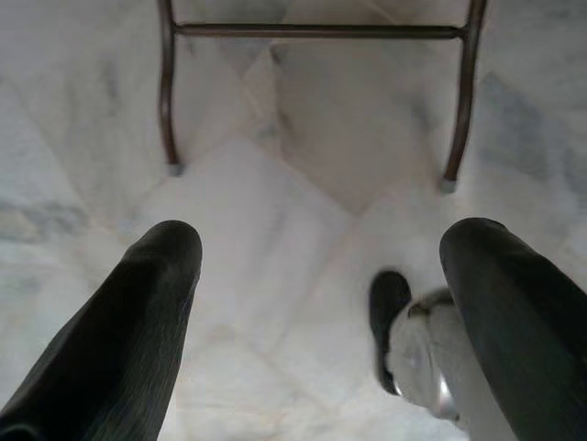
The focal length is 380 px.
How much distance separates the camera from the surface at column 134, row 175? No need to be exact.
=> 65 cm.
distance from camera to the surface at column 3, row 367? No need to be exact.
=> 66 cm.
Please report the distance between the lens and the surface at column 519, row 289. No need to be exact.
=> 7 cm.
